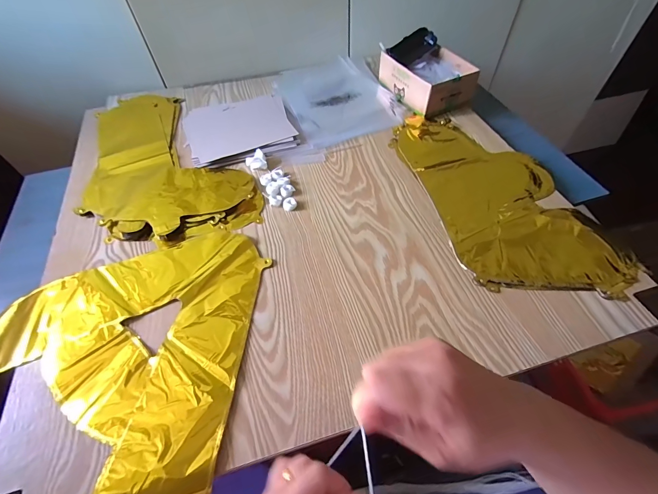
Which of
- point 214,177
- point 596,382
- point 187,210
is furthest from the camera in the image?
point 596,382

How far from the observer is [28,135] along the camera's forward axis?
2.937ft

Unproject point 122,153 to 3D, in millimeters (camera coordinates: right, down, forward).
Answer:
(-407, -183, 636)

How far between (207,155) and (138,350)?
0.369 metres

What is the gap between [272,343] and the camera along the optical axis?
0.399m

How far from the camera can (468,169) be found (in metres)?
0.570

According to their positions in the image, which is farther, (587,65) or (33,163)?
(587,65)

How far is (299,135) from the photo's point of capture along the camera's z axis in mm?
648

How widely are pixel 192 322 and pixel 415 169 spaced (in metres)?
0.440

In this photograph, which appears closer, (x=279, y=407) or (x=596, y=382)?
(x=279, y=407)

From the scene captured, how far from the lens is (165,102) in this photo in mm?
746

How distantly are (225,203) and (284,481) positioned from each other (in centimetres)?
41.4

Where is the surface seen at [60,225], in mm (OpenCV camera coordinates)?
(-443, -35, 534)

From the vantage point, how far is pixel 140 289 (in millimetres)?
449

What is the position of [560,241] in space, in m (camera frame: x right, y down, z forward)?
(0.331, -0.008, 0.462)

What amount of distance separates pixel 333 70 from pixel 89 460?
0.834 m

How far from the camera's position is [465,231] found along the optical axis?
485mm

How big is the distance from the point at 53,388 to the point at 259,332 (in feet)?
0.788

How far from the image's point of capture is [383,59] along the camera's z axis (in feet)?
2.375

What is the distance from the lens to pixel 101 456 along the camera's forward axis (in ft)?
1.094

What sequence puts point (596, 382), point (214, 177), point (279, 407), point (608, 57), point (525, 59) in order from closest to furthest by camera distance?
1. point (279, 407)
2. point (214, 177)
3. point (596, 382)
4. point (608, 57)
5. point (525, 59)

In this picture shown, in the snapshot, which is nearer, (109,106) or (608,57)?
(109,106)

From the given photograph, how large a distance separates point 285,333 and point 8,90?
1.022 meters
